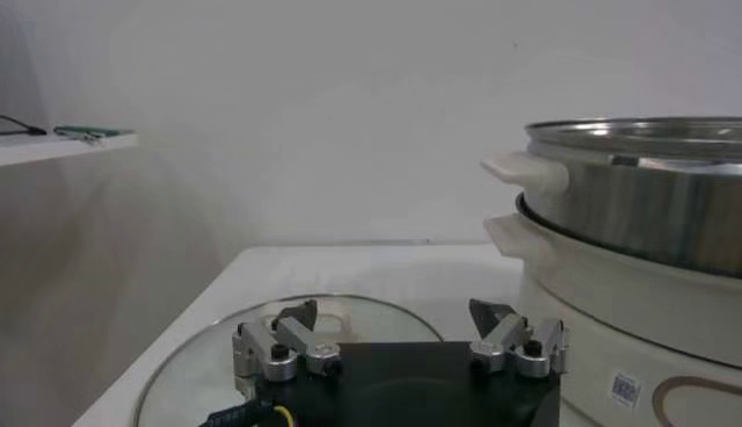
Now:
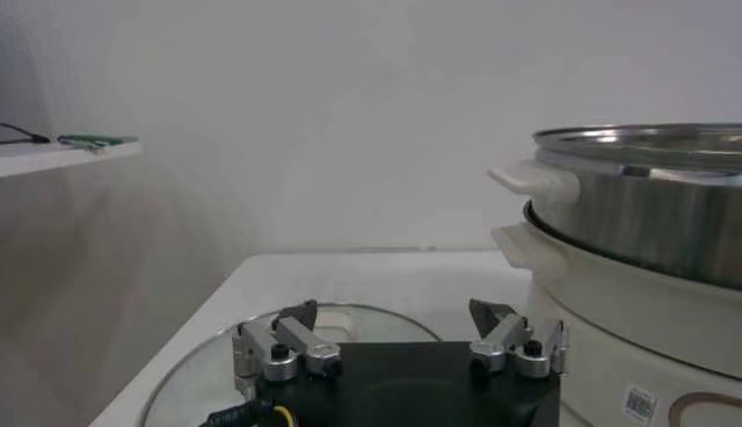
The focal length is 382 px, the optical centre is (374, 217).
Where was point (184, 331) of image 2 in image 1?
[181, 321]
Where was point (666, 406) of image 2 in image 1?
[649, 390]
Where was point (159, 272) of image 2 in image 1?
[156, 264]
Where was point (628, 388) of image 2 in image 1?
[615, 373]
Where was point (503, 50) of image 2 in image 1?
[499, 43]
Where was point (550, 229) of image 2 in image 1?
[541, 219]
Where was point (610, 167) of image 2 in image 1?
[600, 157]
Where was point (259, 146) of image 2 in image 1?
[255, 139]
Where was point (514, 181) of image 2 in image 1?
[504, 171]
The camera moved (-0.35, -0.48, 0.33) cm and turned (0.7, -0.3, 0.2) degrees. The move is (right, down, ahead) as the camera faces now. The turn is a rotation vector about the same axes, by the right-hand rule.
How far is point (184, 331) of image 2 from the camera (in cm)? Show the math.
Same point in image 1: (181, 321)
Lens distortion: small
With the camera's turn undone = (181, 321) rotated by (-0.7, 0.3, -0.2) degrees = (183, 326)
Parallax in y = 326 - 331 = -5 px, too small to triangulate
Estimated depth: about 45.2 cm
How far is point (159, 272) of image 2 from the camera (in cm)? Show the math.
Same point in image 1: (156, 264)
Lens distortion: small
With the camera's turn undone = (156, 264) rotated by (-0.7, 0.3, -0.2) degrees = (158, 269)
Parallax in y = 269 - 272 = -3 px, too small to triangulate
Estimated depth: about 71.8 cm
